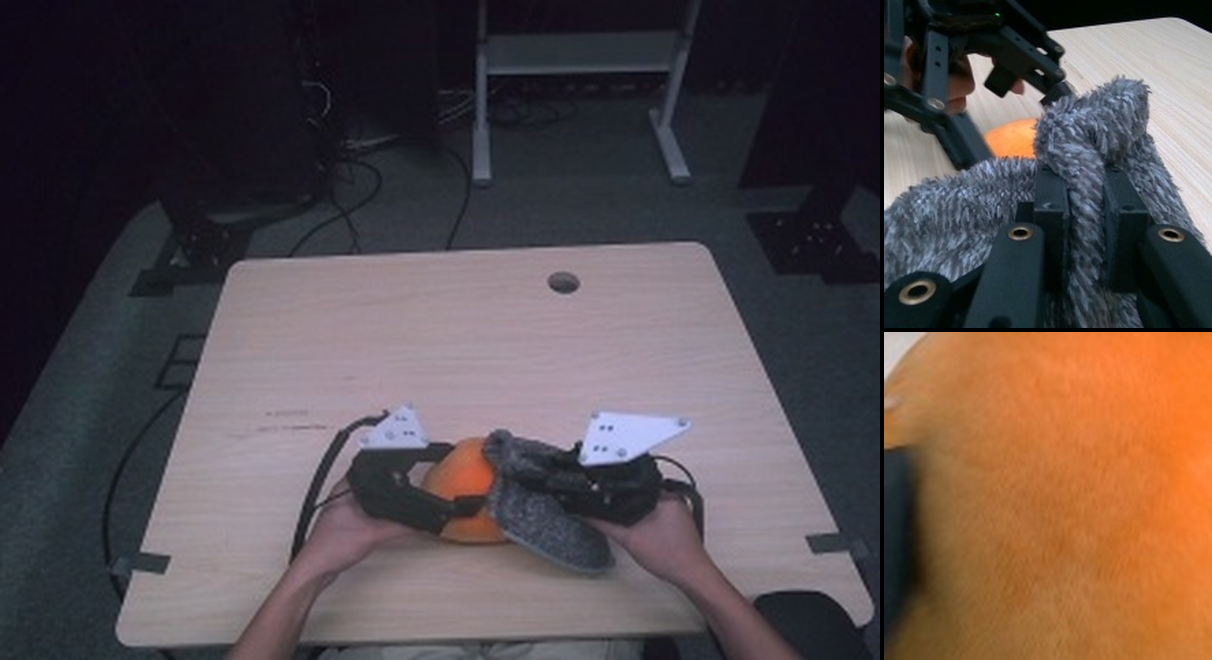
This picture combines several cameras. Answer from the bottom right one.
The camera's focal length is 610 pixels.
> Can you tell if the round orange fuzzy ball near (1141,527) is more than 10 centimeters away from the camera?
no
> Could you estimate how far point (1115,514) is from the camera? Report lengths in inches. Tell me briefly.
The distance from the camera to point (1115,514) is 3.1 inches.
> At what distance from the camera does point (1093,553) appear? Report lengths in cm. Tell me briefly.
Point (1093,553) has a depth from the camera of 7.8 centimeters.
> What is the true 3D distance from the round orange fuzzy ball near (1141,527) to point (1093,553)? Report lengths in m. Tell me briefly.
From the round orange fuzzy ball near (1141,527) to point (1093,553) it is 0.007 meters.
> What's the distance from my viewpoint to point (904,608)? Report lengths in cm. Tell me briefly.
Measured from the camera, point (904,608) is 8.6 centimeters away.
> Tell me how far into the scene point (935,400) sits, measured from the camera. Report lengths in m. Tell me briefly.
Measured from the camera, point (935,400) is 0.089 meters away.
